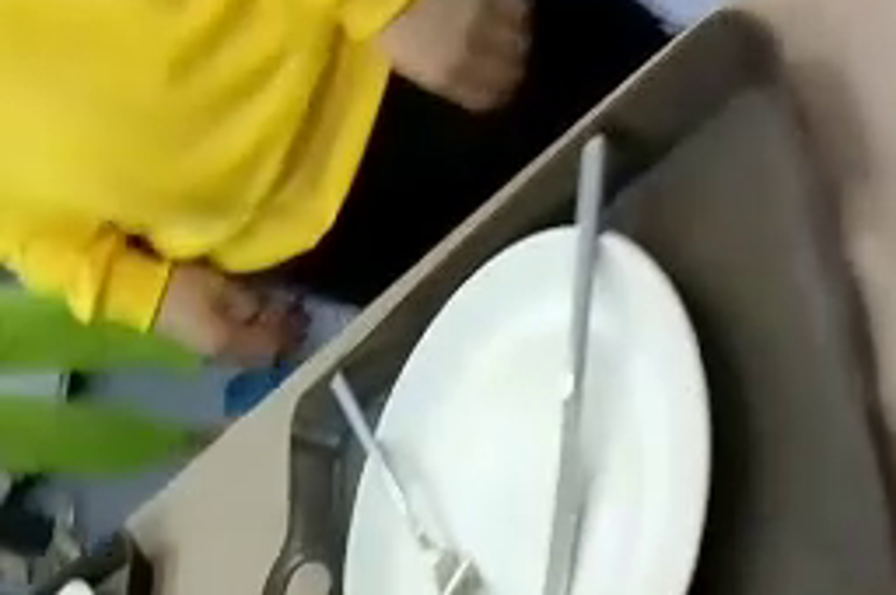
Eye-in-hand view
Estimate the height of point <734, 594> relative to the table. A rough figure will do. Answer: Its height is 0 cm.
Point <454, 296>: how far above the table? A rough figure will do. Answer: Its height is 2 cm.
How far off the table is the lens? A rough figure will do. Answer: The camera is at 33 cm.
